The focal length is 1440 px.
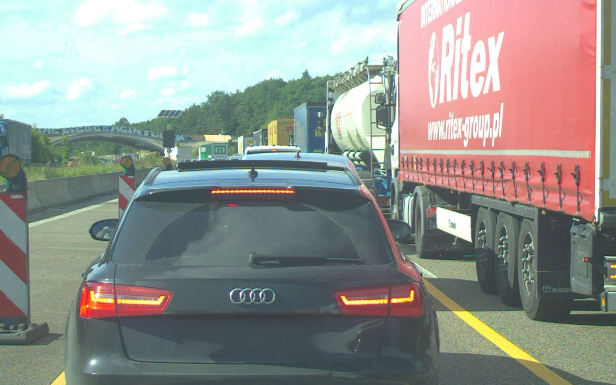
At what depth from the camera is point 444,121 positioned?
65.3 ft

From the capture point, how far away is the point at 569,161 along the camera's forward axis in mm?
11802

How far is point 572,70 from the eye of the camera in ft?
38.3

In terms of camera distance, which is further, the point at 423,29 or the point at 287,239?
the point at 423,29

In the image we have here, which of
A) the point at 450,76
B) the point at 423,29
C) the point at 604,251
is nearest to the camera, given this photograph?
the point at 604,251

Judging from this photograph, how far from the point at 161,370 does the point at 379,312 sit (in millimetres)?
1005

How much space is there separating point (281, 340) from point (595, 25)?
5.20 meters

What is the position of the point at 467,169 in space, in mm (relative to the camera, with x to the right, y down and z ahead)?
(1896, -271, 17250)

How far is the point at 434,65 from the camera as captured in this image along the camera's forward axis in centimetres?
2095

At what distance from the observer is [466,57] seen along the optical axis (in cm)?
1787

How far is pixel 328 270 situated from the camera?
6.48 metres

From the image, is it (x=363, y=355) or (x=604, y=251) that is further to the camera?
(x=604, y=251)

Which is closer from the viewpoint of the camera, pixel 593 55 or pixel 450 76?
pixel 593 55

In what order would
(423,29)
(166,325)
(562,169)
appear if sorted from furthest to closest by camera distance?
(423,29) → (562,169) → (166,325)

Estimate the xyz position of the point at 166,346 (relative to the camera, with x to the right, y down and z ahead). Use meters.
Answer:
(-0.63, 0.68, 6.44)

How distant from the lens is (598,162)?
1069cm

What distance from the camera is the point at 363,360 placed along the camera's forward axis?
21.1 feet

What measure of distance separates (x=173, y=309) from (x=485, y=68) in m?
9.84

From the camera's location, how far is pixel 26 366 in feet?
34.2

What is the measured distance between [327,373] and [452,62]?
13.0 m

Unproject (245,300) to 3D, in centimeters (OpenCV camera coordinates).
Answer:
(-28, 48, 645)

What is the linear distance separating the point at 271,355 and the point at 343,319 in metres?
0.36

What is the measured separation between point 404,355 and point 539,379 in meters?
3.77
